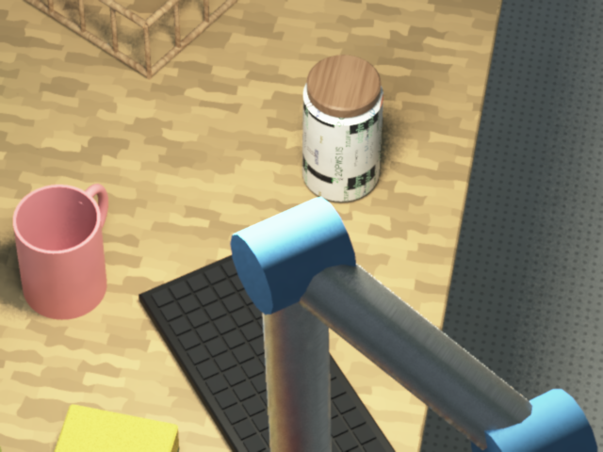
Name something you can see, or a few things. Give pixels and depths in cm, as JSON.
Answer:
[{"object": "mug", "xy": [62, 228], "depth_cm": 223.7}]

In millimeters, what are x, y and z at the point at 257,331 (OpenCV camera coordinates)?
(-42, 101, 2195)

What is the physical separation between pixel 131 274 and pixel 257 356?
0.541ft

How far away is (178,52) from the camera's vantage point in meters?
2.43

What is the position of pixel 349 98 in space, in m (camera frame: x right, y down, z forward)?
(0.046, -0.123, 2.208)

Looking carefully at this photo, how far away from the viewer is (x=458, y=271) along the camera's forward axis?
3.04 m

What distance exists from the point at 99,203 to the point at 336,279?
657 mm

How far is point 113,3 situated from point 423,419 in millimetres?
553

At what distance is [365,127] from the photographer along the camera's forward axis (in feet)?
7.30

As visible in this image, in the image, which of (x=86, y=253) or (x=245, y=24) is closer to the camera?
(x=86, y=253)

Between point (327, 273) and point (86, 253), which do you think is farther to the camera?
point (86, 253)

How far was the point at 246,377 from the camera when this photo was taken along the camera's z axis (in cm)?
216.7

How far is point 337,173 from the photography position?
2.27 meters

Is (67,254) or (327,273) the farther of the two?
(67,254)

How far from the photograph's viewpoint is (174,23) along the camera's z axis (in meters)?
2.40

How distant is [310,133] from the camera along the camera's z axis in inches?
88.53

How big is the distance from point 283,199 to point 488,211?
83.1cm

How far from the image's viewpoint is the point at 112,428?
2.10 metres
